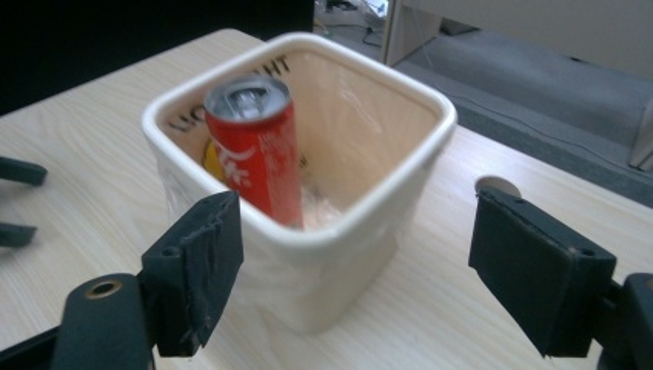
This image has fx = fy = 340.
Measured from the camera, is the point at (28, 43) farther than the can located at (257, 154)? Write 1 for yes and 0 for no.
1
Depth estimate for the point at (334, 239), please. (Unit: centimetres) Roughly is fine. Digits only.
15
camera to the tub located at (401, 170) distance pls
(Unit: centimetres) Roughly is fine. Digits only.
18
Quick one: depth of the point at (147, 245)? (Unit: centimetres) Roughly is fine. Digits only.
31
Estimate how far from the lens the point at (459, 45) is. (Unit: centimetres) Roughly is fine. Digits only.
188
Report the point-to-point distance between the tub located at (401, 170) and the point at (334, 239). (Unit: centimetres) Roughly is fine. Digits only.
6
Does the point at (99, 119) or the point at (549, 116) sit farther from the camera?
point at (549, 116)
